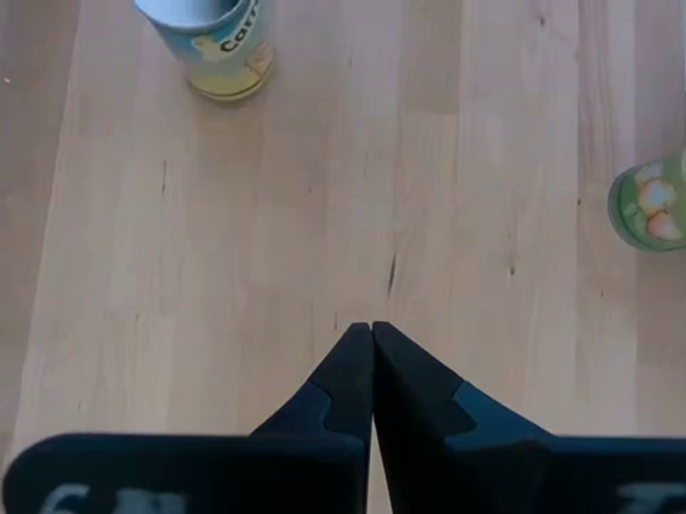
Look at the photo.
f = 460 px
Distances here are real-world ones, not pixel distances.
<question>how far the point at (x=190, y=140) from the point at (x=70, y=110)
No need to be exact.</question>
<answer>86 millimeters.</answer>
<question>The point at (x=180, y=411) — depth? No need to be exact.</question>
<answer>300 millimeters.</answer>
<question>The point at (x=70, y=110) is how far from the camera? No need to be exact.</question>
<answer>315 millimeters.</answer>
